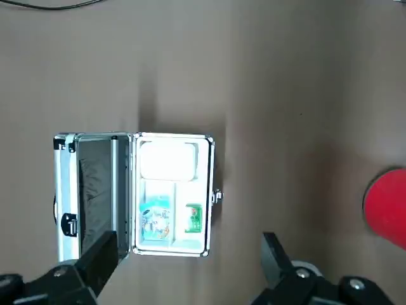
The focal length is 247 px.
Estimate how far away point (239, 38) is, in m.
0.581
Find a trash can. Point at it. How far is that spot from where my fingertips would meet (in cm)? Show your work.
Where the fingertips would meet: at (191, 236), depth ~ 15.6 cm
Trash can: at (387, 206), depth ~ 54.1 cm
Forward = object depth - fingertip depth = 54.1 - 15.6 = 38.5 cm
Right of the fingertips ~ 41.5 cm
Down from the fingertips ~ 6.2 cm
Total distance = sqrt(forward**2 + right**2 + down**2) = sqrt(38.5**2 + 41.5**2 + 6.2**2) = 56.9 cm
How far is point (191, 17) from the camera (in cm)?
57.6
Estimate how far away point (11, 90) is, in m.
0.593
